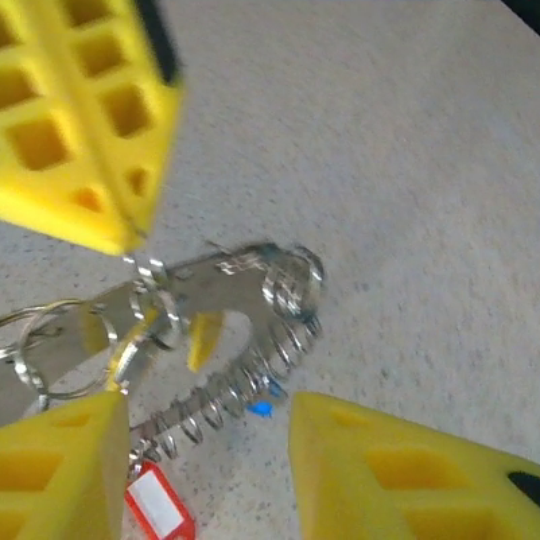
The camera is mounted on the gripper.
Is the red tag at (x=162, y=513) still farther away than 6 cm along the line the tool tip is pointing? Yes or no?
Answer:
Yes
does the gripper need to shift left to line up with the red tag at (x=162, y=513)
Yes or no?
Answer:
Yes
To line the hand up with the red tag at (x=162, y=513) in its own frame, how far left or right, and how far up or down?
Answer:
Left: 2.2 cm, down: 17.7 cm
